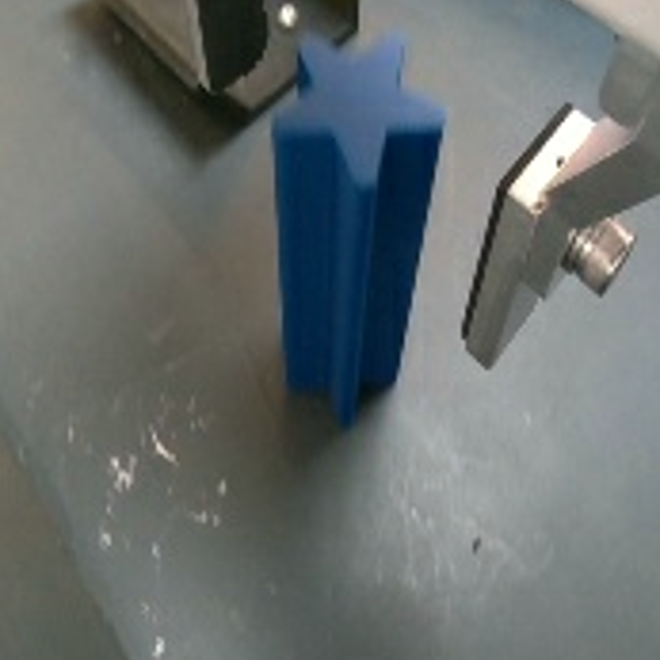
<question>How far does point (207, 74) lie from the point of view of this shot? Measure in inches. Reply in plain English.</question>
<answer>Point (207, 74) lies at roughly 6.4 inches from the camera.</answer>
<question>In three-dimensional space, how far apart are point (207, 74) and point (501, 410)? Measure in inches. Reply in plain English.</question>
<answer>The distance from point (207, 74) to point (501, 410) is 5.5 inches.</answer>
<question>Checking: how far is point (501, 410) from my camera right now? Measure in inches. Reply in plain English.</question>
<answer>Measured from the camera, point (501, 410) is 8.9 inches away.</answer>
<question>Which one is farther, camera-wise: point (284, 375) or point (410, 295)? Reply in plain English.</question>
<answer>Given point (284, 375) and point (410, 295), the farther one from the lens is point (284, 375).</answer>
